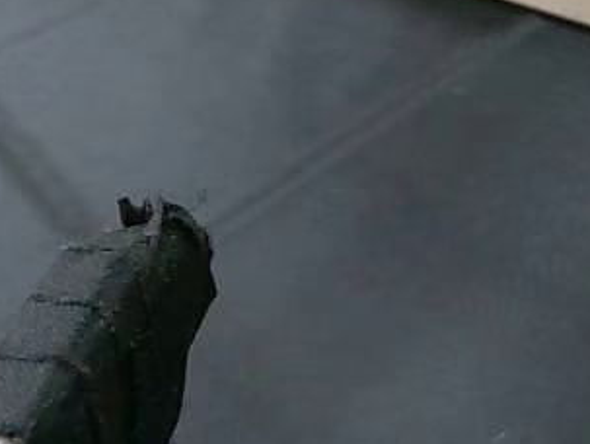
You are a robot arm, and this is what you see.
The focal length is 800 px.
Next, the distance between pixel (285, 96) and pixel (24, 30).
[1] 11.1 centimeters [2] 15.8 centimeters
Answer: 2
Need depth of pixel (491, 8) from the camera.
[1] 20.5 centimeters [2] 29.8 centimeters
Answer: 2
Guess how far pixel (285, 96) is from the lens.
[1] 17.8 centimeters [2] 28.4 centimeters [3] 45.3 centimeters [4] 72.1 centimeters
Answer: 2
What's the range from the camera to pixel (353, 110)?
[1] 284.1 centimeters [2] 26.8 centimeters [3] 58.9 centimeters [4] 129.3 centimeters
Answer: 2
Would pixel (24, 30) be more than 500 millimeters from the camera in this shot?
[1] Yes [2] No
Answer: 2
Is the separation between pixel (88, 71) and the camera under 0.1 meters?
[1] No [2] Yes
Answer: 1
